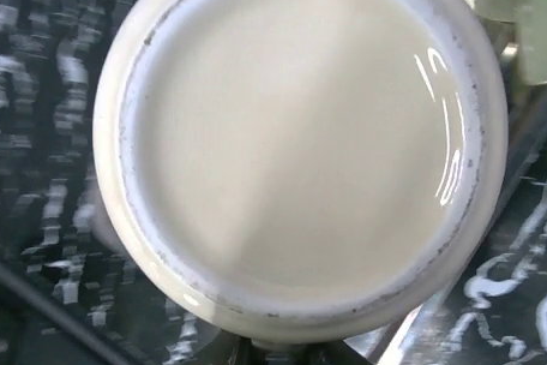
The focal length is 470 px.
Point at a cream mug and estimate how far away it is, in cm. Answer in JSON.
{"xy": [299, 119], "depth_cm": 8.5}
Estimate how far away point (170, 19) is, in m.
0.082
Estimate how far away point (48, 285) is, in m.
0.403
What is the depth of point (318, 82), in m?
0.083
